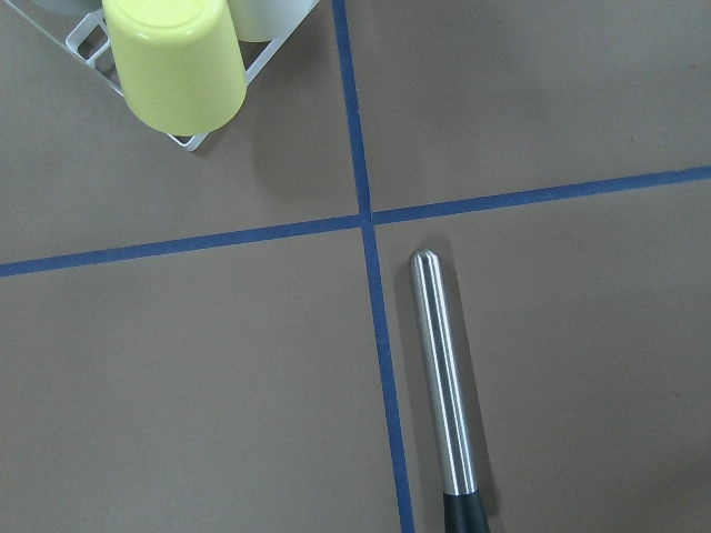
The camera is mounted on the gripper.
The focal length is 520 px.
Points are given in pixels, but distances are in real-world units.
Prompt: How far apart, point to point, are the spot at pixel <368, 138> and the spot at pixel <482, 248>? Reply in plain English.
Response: The distance is about 12.1 centimetres.

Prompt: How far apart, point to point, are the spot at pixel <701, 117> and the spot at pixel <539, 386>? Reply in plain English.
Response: The distance is about 23.5 centimetres.

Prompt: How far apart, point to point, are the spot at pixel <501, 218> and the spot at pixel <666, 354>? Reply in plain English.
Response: The distance is about 15.4 centimetres.

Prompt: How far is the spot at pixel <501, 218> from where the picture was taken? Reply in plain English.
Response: Depth: 38.8 centimetres.

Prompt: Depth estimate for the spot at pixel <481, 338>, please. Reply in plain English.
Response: The camera is 38.4 centimetres from the spot at pixel <481, 338>.

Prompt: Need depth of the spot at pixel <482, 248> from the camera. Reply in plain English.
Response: Maybe 38.7 centimetres.

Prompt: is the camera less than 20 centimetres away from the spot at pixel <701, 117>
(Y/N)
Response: N.

